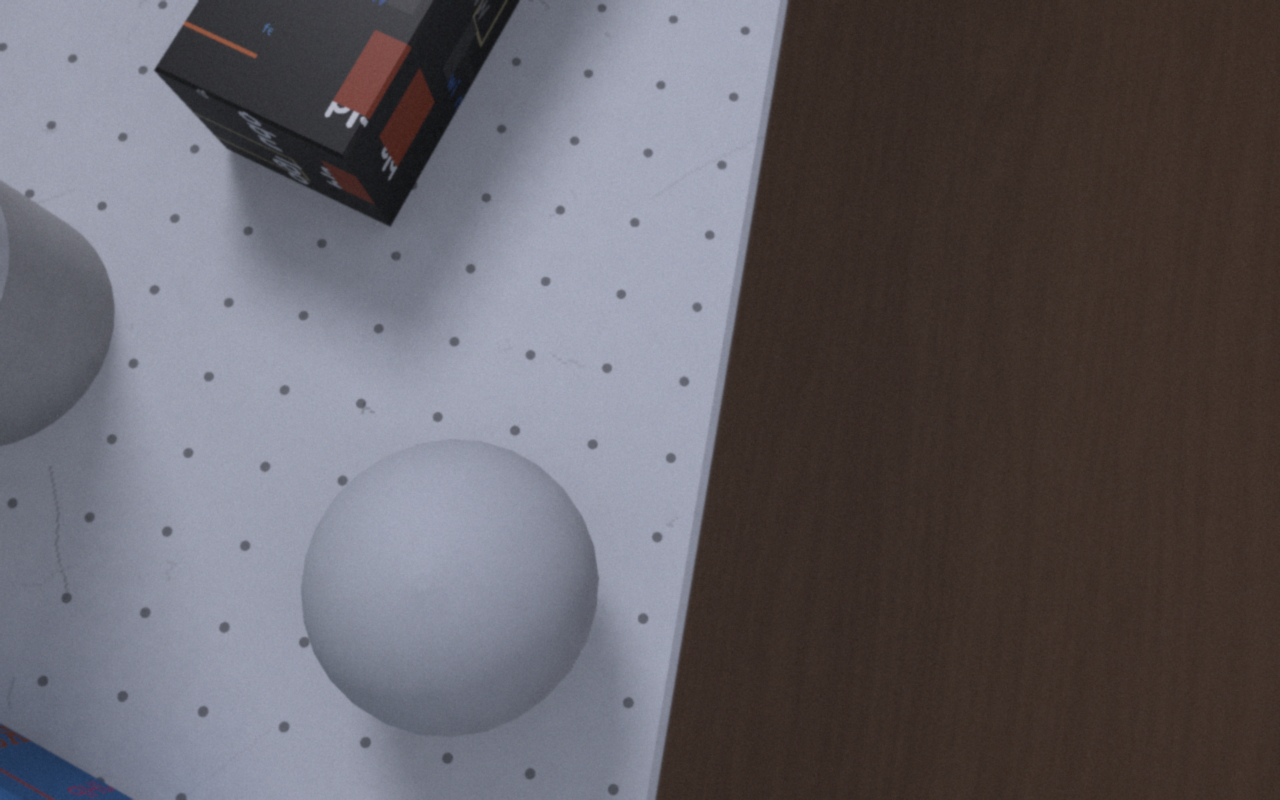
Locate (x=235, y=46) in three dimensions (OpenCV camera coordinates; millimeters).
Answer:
(-84, -74, 207)

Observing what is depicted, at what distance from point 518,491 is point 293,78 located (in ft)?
0.328

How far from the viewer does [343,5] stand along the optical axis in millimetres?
209

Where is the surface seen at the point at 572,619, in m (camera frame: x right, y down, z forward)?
(-0.012, 0.040, 0.181)

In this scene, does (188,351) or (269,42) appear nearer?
(269,42)

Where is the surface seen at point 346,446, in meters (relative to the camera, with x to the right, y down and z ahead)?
(-0.068, 0.011, 0.229)

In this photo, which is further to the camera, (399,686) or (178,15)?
(178,15)

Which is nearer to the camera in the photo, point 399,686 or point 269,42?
point 399,686

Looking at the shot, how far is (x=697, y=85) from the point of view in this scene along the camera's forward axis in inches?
9.71

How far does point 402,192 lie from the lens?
0.236 m

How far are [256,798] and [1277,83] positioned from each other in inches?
55.13

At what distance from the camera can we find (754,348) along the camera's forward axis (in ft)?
3.776

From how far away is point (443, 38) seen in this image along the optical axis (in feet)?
0.721

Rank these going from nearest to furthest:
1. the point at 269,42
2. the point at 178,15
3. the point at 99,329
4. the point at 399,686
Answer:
1. the point at 399,686
2. the point at 269,42
3. the point at 99,329
4. the point at 178,15

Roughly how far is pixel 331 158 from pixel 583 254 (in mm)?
62

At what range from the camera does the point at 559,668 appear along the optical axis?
182 mm

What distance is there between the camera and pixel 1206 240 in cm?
117.4

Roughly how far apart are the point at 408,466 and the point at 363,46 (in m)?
0.091

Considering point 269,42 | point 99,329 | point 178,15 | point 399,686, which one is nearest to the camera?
point 399,686

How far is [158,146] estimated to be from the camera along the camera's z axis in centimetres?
24.4

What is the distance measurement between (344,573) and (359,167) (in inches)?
3.48

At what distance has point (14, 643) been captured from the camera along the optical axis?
221 millimetres

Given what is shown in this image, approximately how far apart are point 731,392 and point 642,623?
0.927m
